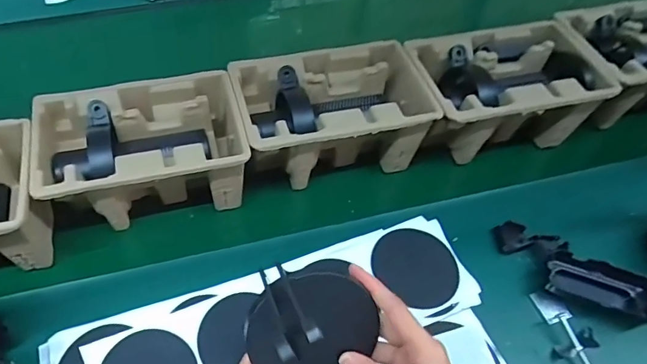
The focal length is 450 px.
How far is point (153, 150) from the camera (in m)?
0.484
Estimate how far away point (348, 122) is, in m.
0.517
